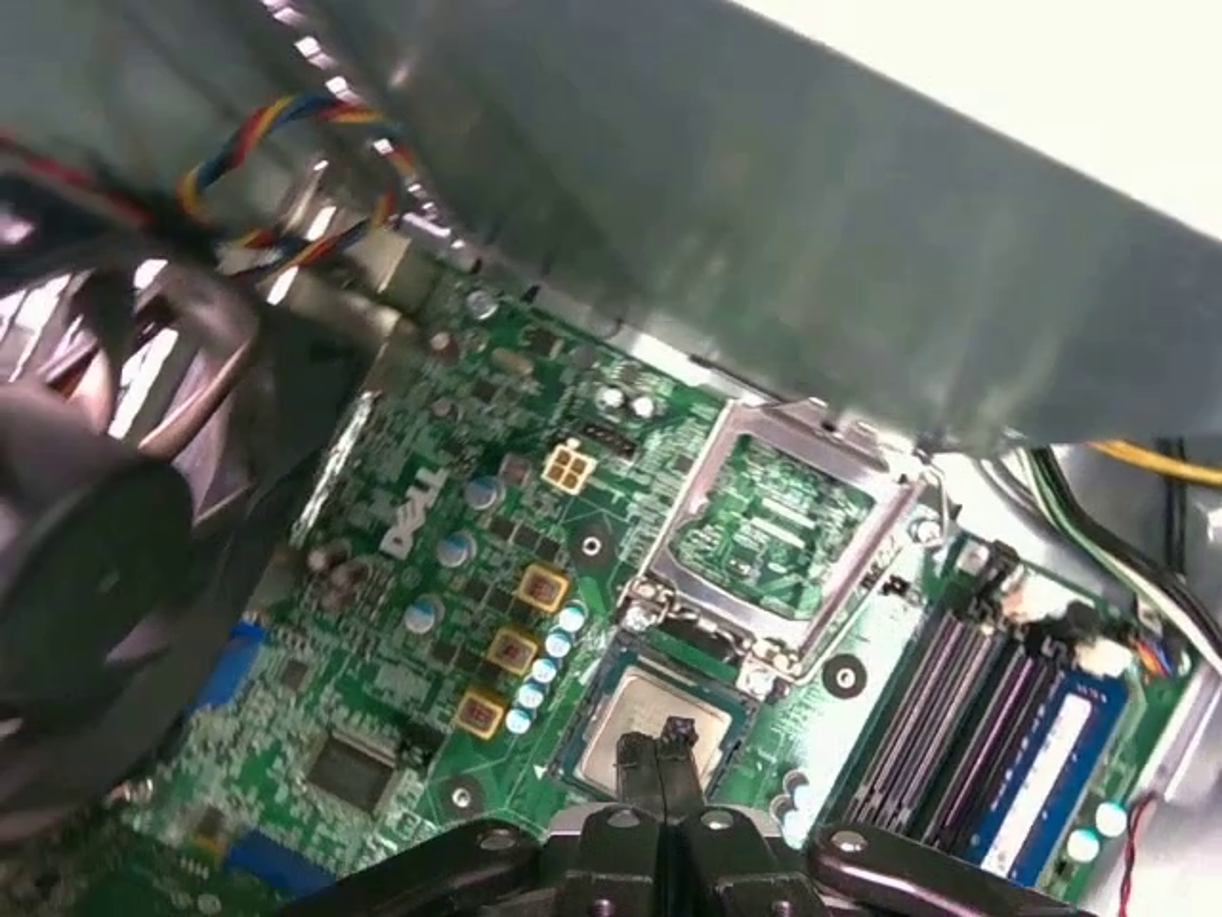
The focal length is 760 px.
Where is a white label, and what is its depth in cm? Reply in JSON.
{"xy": [422, 495], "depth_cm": 20.2}
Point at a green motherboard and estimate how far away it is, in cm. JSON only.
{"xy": [443, 673], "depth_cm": 20.1}
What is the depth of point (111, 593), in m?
0.107
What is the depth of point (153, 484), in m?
0.106
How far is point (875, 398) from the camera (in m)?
0.158
